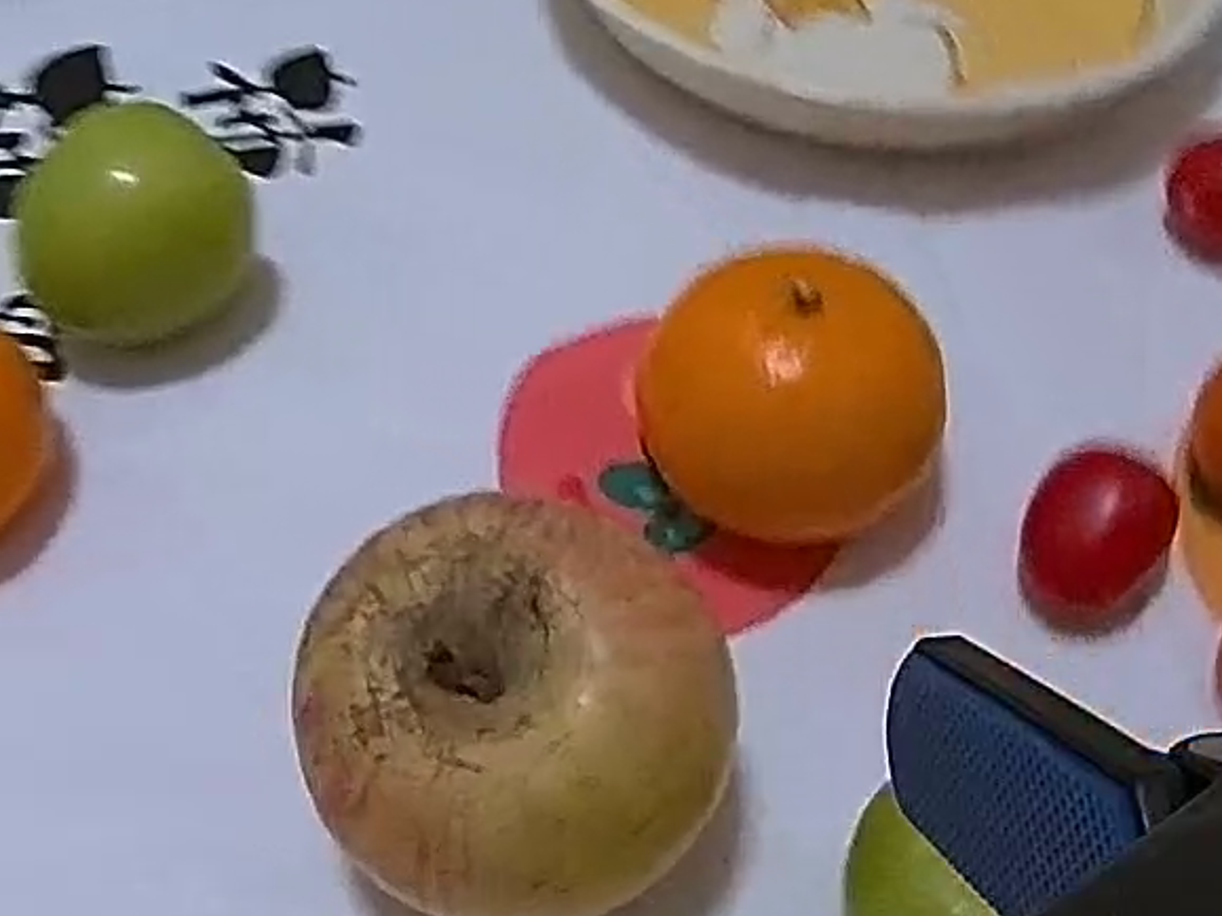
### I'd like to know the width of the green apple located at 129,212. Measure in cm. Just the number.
5.4

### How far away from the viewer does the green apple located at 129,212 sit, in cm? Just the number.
34.2

